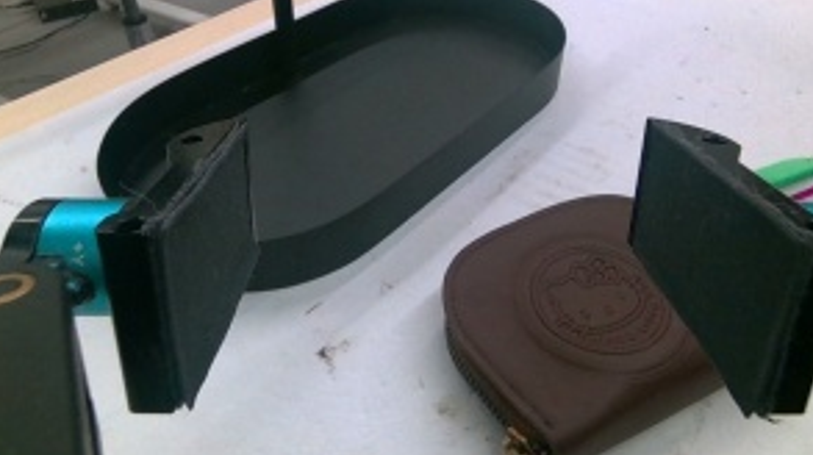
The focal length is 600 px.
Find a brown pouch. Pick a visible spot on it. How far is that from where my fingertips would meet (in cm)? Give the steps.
Where the fingertips would meet: pixel (443, 192), depth ≈ 11.4 cm
Brown pouch: pixel (581, 359), depth ≈ 19.8 cm
Forward = object depth - fingertip depth = 19.8 - 11.4 = 8.4 cm
Right of the fingertips ≈ 5.3 cm
Down from the fingertips ≈ 6.1 cm
Distance = √(forward² + right² + down²) = √(8.4² + 5.3² + 6.1²) = 11.7 cm
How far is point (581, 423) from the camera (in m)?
0.18
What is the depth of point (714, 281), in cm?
8.7
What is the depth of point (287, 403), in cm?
21.6
